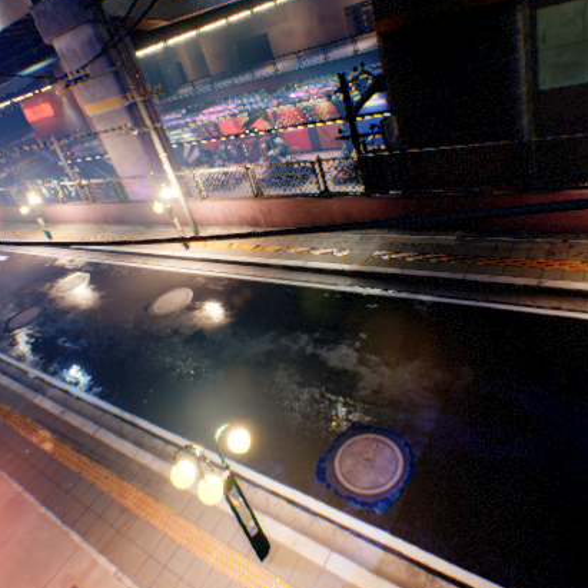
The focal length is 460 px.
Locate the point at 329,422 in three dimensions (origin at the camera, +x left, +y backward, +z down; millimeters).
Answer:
(-584, -8392, 2226)

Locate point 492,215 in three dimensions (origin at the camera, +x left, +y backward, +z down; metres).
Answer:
(-0.80, -1.93, -0.33)

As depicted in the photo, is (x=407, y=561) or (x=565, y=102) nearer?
(x=407, y=561)

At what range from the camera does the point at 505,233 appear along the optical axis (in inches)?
442

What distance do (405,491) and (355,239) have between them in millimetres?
7386

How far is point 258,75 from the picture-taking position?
48.8m

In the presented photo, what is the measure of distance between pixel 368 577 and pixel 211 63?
70493 millimetres

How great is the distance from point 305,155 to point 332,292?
3148cm

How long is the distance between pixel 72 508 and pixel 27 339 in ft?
25.8

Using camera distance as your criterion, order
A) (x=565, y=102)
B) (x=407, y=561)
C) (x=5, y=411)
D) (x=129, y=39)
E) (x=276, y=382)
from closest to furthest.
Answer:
(x=407, y=561) → (x=276, y=382) → (x=5, y=411) → (x=129, y=39) → (x=565, y=102)

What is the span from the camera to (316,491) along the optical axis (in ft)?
24.3

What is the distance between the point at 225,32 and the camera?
198ft

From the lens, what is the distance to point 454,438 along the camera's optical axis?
7562mm

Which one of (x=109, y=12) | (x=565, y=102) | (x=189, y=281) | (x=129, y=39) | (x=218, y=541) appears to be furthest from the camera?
(x=565, y=102)

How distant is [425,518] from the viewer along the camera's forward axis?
670 centimetres

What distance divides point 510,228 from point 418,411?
18.1 ft

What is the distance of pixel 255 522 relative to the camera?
635cm

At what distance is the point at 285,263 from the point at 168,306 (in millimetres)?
3679

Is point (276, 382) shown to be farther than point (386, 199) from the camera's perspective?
No

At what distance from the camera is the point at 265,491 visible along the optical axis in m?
7.61

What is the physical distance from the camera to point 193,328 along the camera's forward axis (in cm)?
1197

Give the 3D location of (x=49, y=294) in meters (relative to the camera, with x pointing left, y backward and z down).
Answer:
(9.24, -16.48, -0.02)

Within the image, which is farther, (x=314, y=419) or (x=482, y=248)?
(x=482, y=248)
